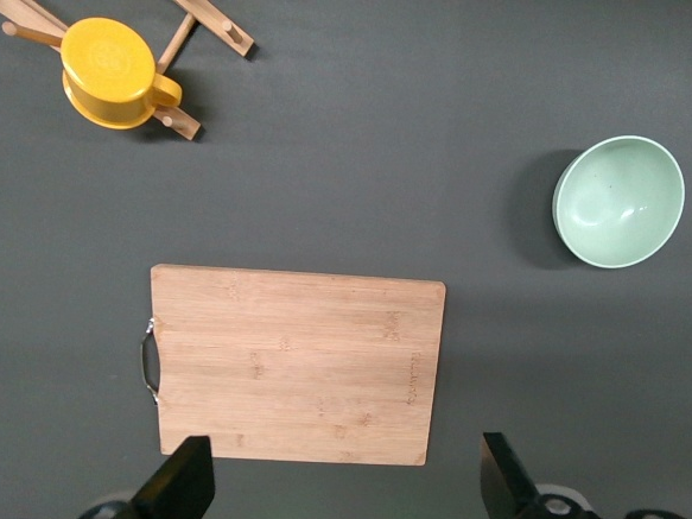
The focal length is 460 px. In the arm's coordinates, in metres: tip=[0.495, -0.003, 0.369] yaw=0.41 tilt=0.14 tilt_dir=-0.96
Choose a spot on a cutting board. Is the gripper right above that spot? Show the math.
Cutting board: pixel (293, 367)
Where the gripper would land: (358, 270)
Offset right in the picture ≈ -0.080 m
Offset up in the picture ≈ -0.114 m
Picture right, in the arm's axes = (cos(yaw), sin(yaw)) = (cos(0.41), sin(0.41)) = (0.917, 0.399)
Picture up, in the arm's axes = (-sin(yaw), cos(yaw)) = (-0.399, 0.917)
Move = offset right * picture right + offset up * picture up = -0.080 * (0.917, 0.399) + (-0.114) * (-0.399, 0.917) = (-0.028, -0.136) m
Goal = tip + move = (0.495, -0.003) + (-0.028, -0.136) = (0.467, -0.139) m
Length of the move = sqrt((-0.028)^2 + (-0.136)^2) = 0.139 m
Lined up (within 0.02 m)? 0.139 >= 0.02, so no
